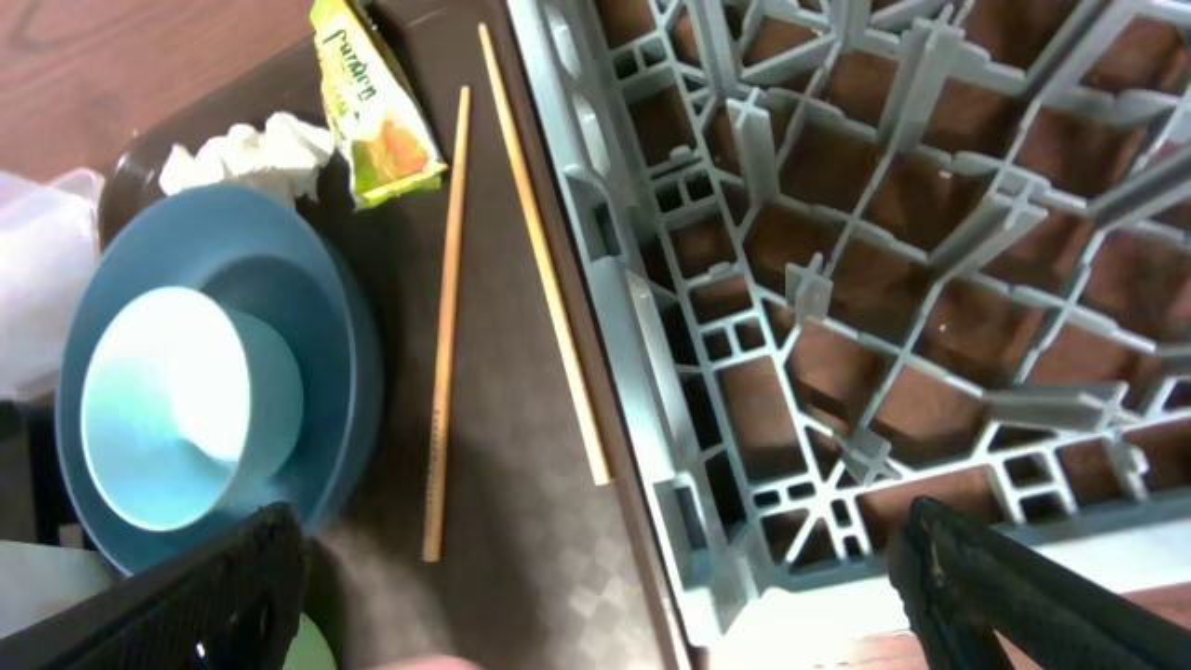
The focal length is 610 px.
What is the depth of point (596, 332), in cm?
27.4
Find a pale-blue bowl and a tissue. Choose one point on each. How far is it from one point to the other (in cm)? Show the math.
Pale-blue bowl: at (177, 399), depth ≈ 33.6 cm
Tissue: at (244, 157), depth ≈ 34.0 cm
Offset across the image ≈ 14.2 cm
Depth offset = 34.0 − 33.6 = 0.4 cm
Distance = √(offset across the image² + depth offset²) = √(14.2² + 0.4²) = 14.2 cm
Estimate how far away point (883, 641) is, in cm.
22.7
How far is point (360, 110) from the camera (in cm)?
31.1
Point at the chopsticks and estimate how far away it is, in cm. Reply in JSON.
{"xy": [449, 335], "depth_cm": 29.8}
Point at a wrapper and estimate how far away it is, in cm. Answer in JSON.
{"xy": [374, 112], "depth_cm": 30.7}
